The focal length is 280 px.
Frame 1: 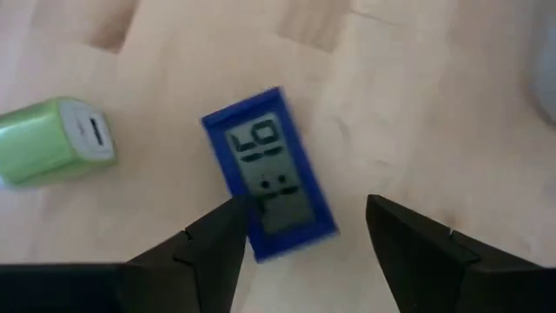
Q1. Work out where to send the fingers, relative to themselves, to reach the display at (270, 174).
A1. Left: 0.5 inches / up: 0.4 inches / forward: 0.3 inches

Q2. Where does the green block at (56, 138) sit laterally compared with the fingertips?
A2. Left: 3.7 inches

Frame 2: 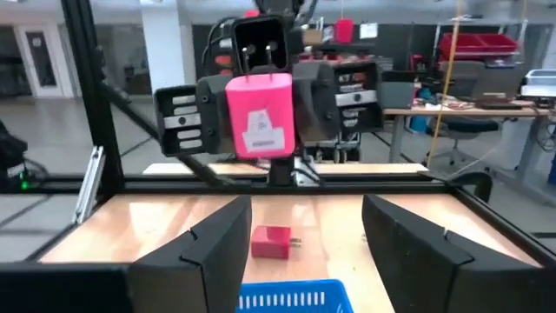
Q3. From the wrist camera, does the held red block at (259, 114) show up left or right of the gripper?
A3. Left

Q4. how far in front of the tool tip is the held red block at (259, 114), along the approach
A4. ~2.5 inches

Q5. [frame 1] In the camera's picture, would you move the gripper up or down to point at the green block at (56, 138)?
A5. Up

